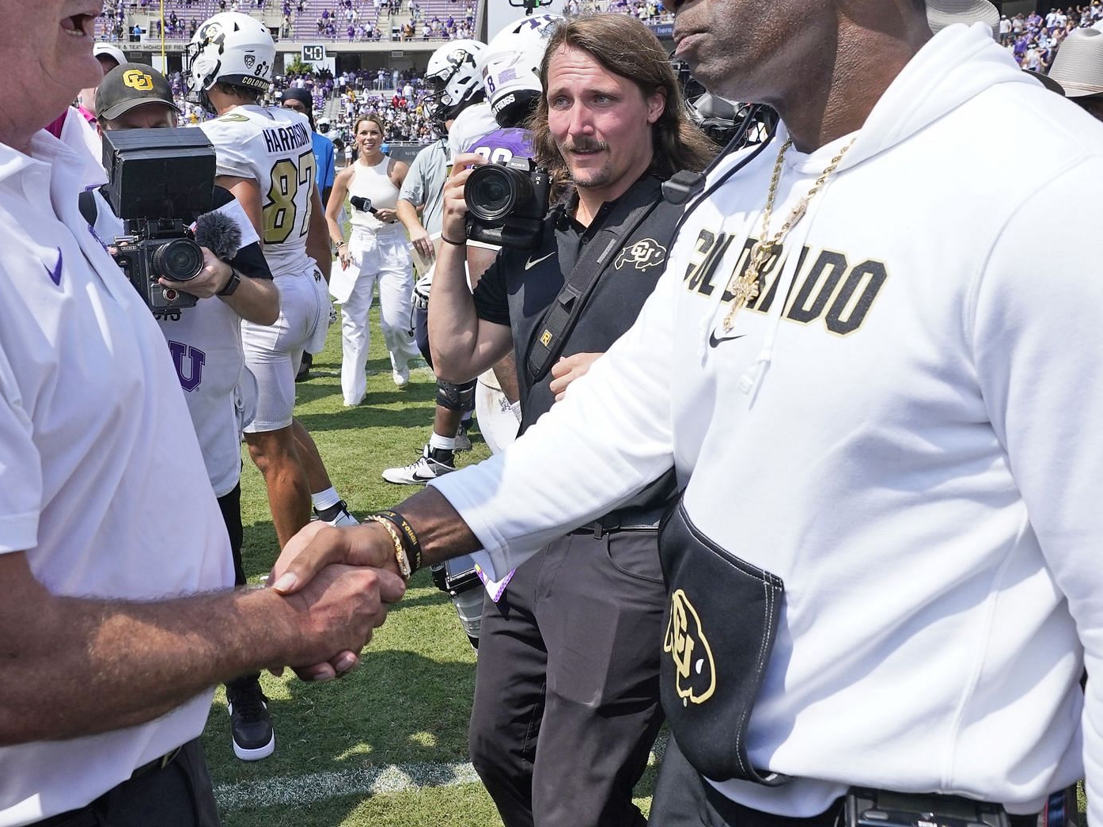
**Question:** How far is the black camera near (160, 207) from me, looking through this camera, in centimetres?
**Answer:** 292.5

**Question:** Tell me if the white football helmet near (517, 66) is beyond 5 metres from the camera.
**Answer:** no

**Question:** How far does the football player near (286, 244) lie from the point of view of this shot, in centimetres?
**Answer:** 457.9

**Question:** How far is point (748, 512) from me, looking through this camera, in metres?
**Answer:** 1.837

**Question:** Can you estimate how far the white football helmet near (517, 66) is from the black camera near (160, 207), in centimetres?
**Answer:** 108.3

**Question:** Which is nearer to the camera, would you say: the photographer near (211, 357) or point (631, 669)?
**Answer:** point (631, 669)

